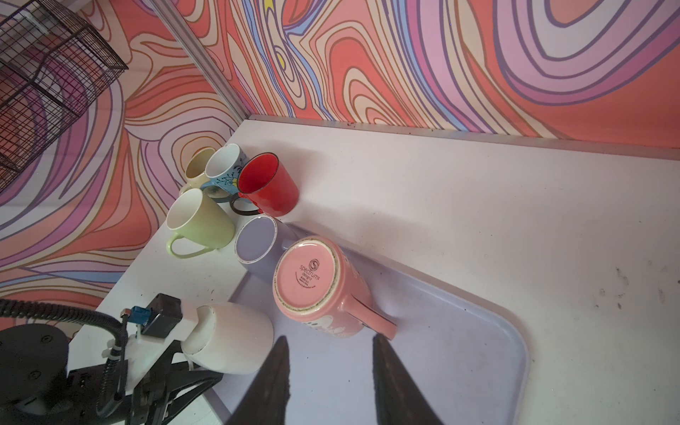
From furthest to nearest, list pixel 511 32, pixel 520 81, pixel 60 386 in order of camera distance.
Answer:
pixel 520 81
pixel 511 32
pixel 60 386

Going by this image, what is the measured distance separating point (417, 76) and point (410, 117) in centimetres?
7.9

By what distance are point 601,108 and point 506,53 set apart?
135 mm

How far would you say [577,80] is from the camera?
296 millimetres

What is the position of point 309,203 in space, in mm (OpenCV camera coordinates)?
(-34, -16, 462)

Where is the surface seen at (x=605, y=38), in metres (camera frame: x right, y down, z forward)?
(0.305, -0.177, 0.259)

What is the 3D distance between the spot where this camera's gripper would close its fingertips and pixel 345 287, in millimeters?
141

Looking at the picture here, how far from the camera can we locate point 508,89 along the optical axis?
1.122 feet

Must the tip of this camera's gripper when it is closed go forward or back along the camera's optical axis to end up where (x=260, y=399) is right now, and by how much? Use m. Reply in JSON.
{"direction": "back", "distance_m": 0.031}

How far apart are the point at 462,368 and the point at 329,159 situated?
385 mm

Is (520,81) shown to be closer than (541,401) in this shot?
No

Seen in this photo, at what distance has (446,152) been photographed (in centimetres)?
39.8

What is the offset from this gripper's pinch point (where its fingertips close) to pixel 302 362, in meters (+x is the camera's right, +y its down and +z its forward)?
(-0.030, 0.138, 0.223)

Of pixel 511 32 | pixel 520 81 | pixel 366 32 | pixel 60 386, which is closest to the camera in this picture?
pixel 60 386

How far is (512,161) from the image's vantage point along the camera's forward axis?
1.137ft

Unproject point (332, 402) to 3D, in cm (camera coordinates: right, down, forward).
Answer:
(0.8, 21.2, 28.2)

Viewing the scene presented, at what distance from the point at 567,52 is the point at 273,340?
512 mm

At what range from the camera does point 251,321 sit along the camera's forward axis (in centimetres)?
33.1

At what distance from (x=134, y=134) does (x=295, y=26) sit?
464 millimetres

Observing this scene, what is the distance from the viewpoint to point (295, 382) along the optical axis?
309mm

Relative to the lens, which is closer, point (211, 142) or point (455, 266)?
point (455, 266)

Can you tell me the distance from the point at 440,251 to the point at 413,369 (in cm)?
14.0

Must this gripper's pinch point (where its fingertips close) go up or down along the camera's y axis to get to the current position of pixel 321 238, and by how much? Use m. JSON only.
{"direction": "up", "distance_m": 0.024}

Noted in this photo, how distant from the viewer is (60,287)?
55.1cm

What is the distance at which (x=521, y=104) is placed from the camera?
1.142 ft

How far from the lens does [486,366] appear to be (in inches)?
9.61

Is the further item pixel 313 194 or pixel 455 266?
pixel 313 194
